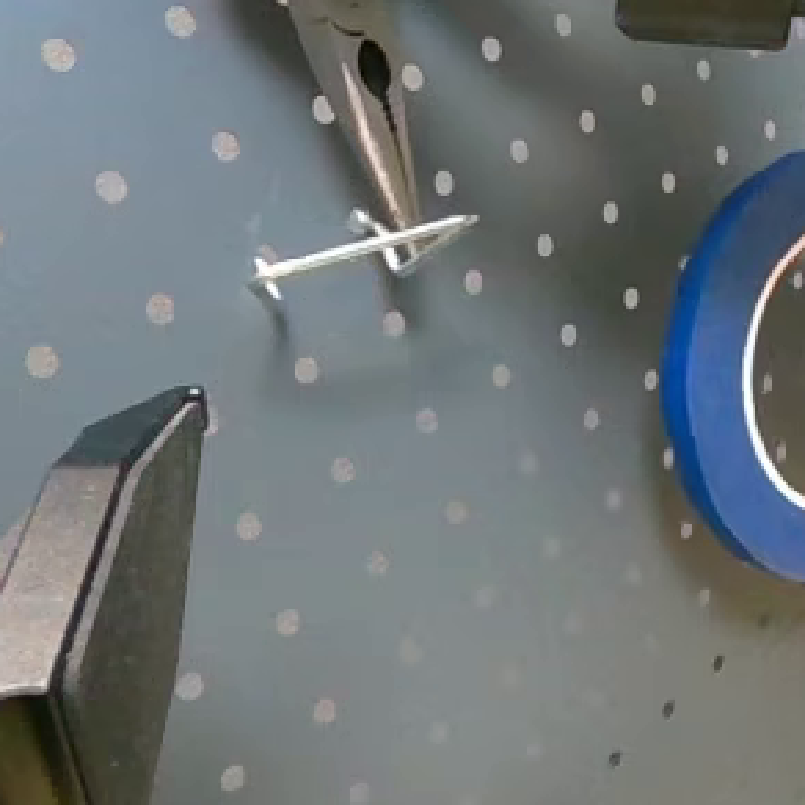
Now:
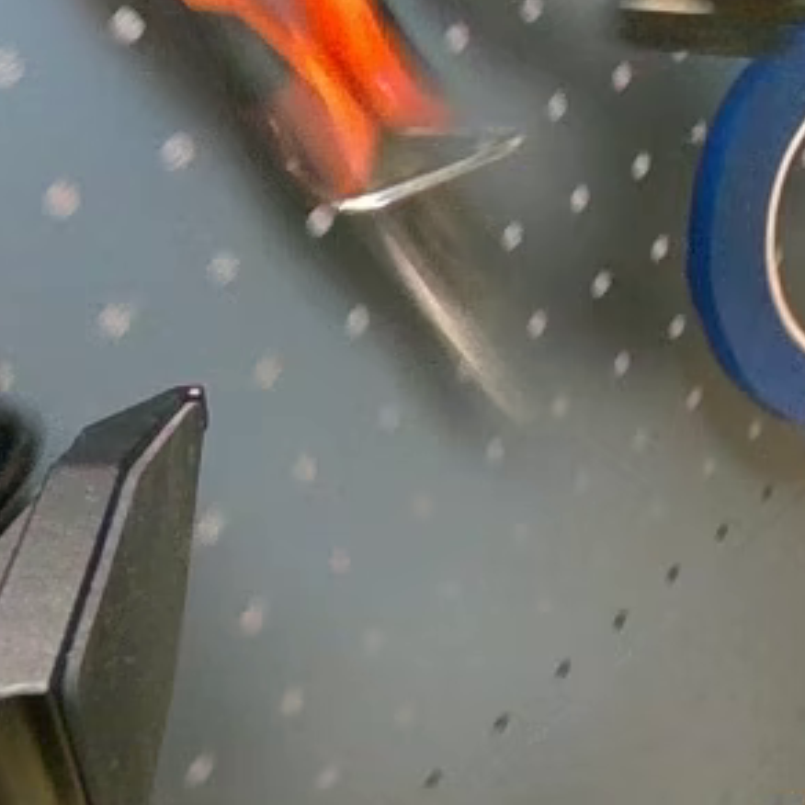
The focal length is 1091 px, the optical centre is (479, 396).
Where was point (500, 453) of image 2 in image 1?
[491, 600]
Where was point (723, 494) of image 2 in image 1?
[719, 623]
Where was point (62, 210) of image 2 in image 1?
[44, 369]
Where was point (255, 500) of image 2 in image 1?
[237, 654]
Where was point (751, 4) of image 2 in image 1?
moved
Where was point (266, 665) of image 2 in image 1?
out of view
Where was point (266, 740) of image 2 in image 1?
out of view
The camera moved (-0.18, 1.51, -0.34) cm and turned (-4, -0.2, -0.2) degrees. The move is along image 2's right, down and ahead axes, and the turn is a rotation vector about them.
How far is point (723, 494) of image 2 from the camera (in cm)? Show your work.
Match in image 1: (719, 623)
Lens distortion: small
With the camera's turn undone = (719, 623) rotated by (4, 0.2, 0.2) degrees = (719, 546)
Shift in y = 546 − 494 = 52 px
Pixels from centre = 546 − 396 = 150 px
Depth = (focal length × move down − pixels from centre × move ahead) ÷ shift = (1091 × 1.51 − 150 × (-0.34)) ÷ 52 = (1647.41 − (-51)) ÷ 52 = 1698.41 ÷ 52 = 32.7 cm
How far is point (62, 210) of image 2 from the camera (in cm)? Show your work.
Match in image 1: (44, 369)
Lens distortion: small
With the camera's turn undone = (44, 369) rotated by (4, 0.2, 0.2) degrees = (47, 291)
Shift in y = 291 − 210 = 81 px
Pixels from centre = 291 − 396 = -105 px
Depth = (focal length × move down − pixels from centre × move ahead) ÷ shift = (1091 × 1.51 − (-105) × (-0.34)) ÷ 81 = (1647.41 − 35.7) ÷ 81 = 1611.71 ÷ 81 = 19.9 cm
